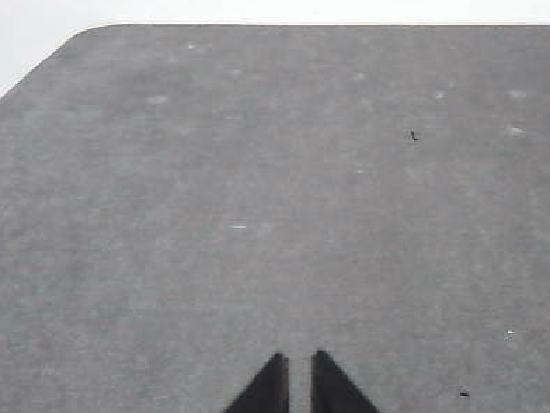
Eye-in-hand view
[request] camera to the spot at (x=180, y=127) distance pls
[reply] 0.499 m
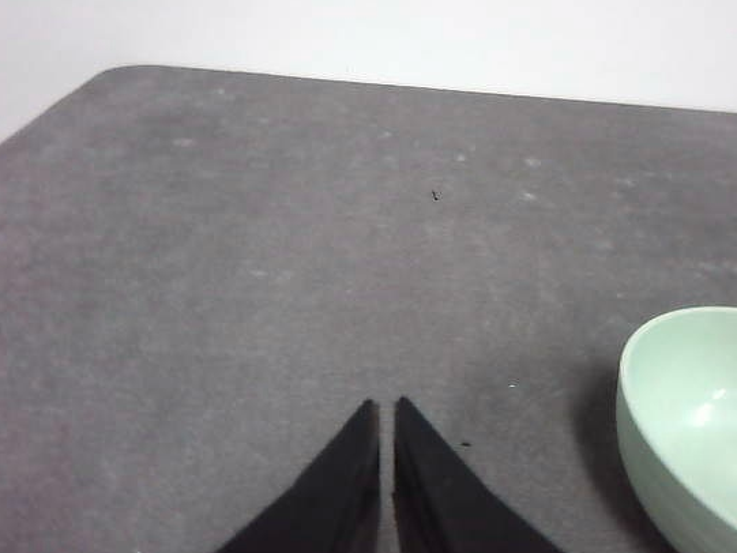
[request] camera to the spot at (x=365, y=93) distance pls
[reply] 0.679 m
